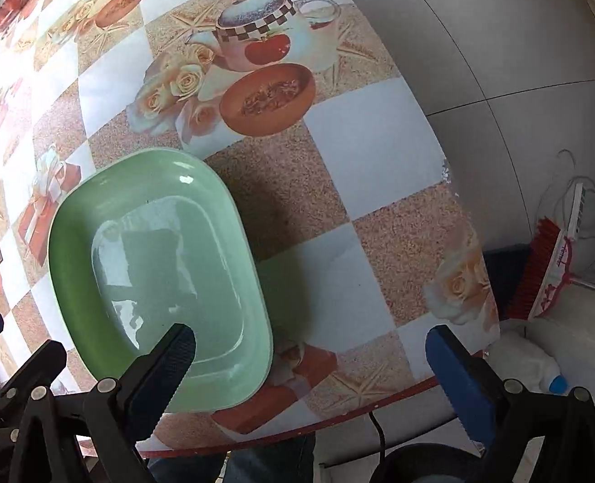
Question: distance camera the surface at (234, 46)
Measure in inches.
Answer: 5.4 in

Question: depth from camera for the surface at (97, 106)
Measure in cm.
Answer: 14.9 cm

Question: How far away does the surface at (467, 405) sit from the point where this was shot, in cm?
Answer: 6.4 cm

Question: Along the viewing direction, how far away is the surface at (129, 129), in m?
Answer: 0.150 m

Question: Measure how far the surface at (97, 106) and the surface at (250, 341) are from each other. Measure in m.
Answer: 0.198 m

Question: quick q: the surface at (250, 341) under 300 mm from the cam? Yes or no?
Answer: yes

